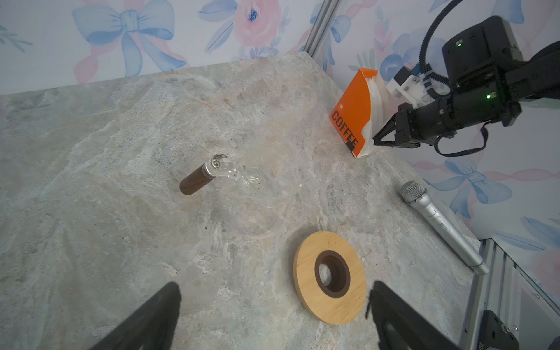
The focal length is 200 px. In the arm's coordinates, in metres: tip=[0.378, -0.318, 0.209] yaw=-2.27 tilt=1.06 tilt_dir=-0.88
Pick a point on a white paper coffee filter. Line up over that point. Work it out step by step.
White paper coffee filter: pixel (377, 100)
Going straight down, the gripper lands at: (225, 305)
Offset right in the picture ≈ 0.255 m
Offset up in the picture ≈ 0.342 m
Picture right, in the arm's axes = (cos(yaw), sin(yaw)) = (cos(-2.27), sin(-2.27)) = (-0.644, -0.765)
Picture up, in the arm's axes = (-sin(yaw), cos(yaw)) = (0.765, -0.644)
Move = offset right · picture right + offset up · picture up = 0.255 · (-0.644, -0.765) + 0.342 · (0.765, -0.644) = (0.097, -0.415) m
New position = tip + move = (0.378, -0.318) + (0.097, -0.415) = (0.475, -0.733) m
Length of the move = √(0.097² + (-0.415)²) = 0.426 m
Lined up before moving (within 0.02 m)? 0.426 ≥ 0.02, so no
